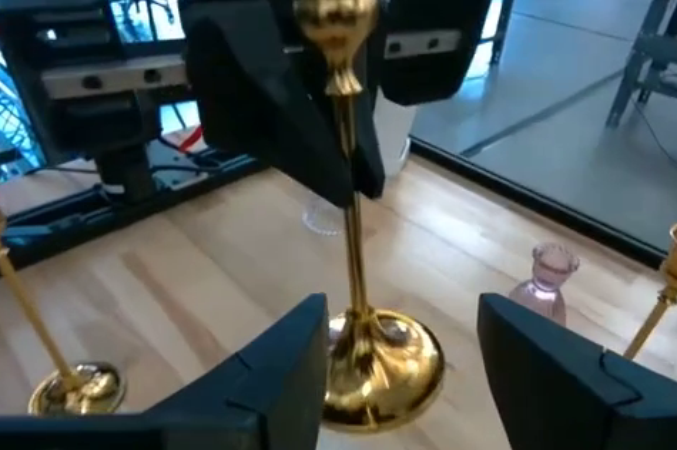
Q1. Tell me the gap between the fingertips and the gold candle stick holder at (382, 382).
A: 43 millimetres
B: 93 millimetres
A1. A

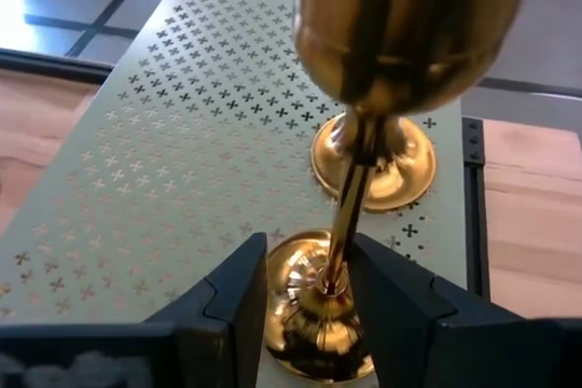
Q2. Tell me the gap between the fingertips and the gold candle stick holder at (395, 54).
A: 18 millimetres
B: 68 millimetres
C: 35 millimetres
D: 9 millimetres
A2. B

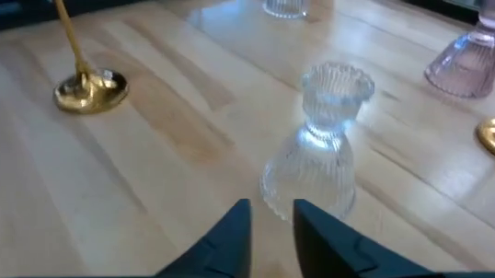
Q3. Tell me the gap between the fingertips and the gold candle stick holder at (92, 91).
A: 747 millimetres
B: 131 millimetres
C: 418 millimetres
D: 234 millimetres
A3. D

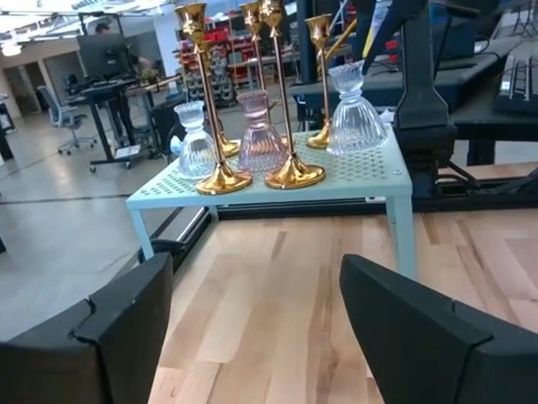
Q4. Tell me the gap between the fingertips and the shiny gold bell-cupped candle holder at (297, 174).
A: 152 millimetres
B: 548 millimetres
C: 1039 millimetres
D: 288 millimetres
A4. D

